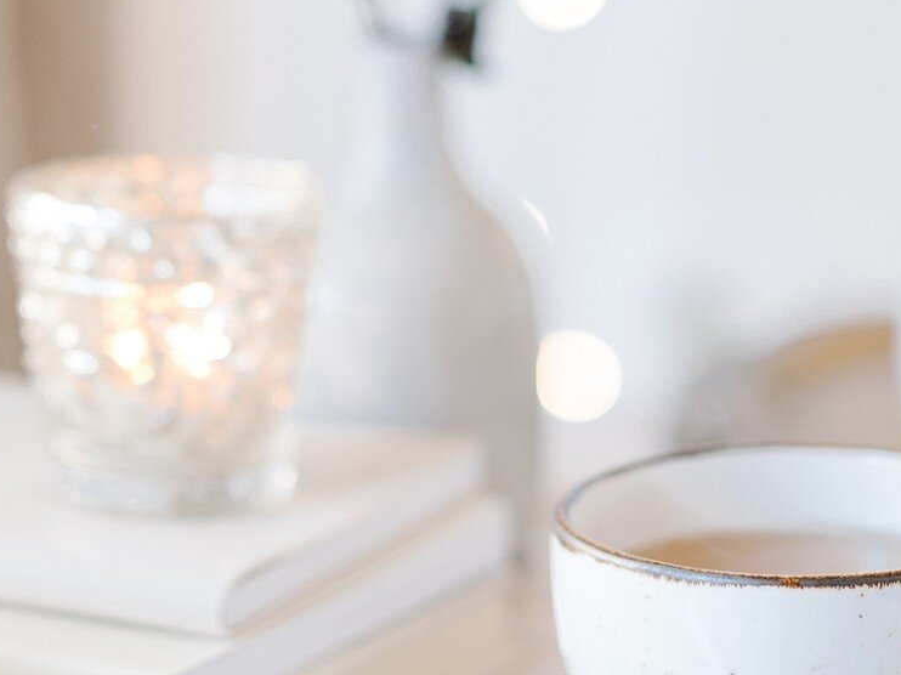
Operator: The white ceramic vase at column 421, row 285, length end to end? Roughly is fine.
Robot: It comes to about 13 cm.
Operator: The white teacup at column 822, row 647 from the white ceramic vase at column 421, row 285, distance? Roughly is fine.
Robot: The distance is about 24 cm.
